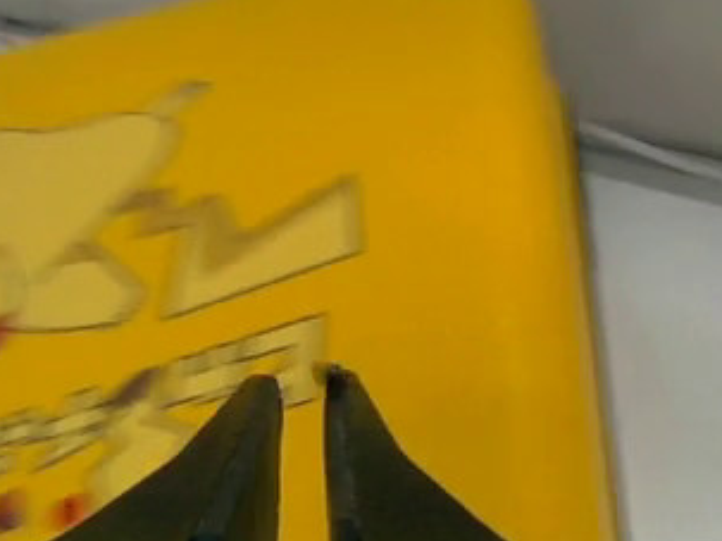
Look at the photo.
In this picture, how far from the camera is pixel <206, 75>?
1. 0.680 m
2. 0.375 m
2.
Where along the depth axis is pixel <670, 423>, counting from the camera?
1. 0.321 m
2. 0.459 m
2.
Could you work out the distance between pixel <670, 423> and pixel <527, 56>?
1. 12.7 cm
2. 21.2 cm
2.
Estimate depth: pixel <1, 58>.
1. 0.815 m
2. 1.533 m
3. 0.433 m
3.
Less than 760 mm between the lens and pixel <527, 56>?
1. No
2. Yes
2.
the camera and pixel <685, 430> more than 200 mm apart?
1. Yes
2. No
1.
